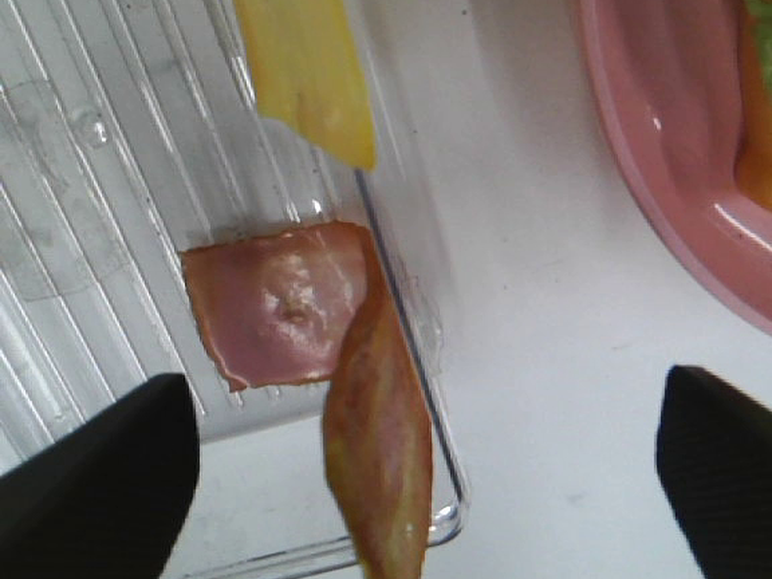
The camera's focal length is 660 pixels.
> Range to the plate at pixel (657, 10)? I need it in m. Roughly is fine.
0.15
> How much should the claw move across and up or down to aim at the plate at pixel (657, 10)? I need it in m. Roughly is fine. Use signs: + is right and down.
(0.05, -0.07)
